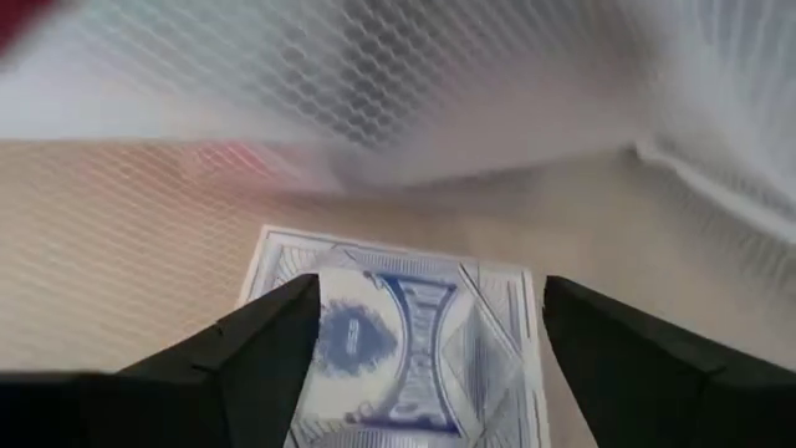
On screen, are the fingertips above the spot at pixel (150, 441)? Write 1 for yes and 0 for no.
1
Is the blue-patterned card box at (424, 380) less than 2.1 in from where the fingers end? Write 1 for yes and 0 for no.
1
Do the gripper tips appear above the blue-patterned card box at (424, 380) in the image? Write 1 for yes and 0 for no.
1
